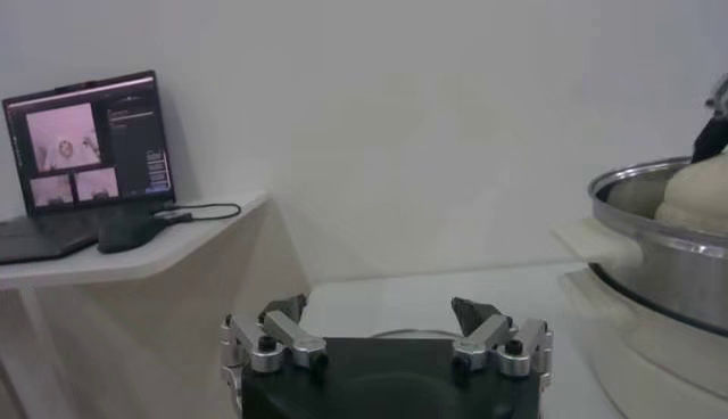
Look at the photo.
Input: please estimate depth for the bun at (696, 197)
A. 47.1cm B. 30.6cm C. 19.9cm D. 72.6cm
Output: B
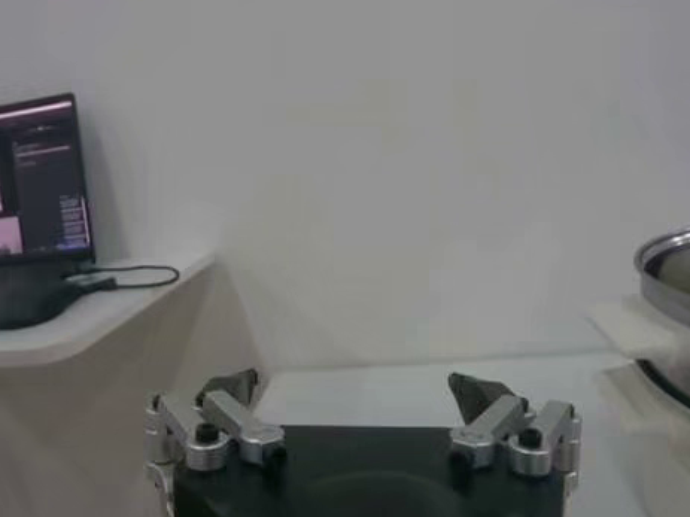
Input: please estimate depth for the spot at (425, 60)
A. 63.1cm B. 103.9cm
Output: A
